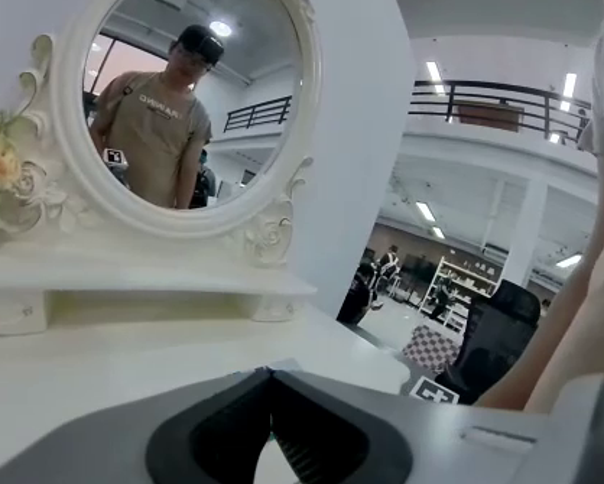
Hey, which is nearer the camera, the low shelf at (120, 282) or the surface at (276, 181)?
The low shelf at (120, 282)
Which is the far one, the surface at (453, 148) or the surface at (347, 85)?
The surface at (453, 148)
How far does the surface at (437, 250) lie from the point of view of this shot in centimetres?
470.5 cm
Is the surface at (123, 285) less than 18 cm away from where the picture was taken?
No
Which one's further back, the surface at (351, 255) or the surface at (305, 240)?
The surface at (351, 255)
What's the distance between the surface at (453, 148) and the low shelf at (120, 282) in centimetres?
343.5 cm
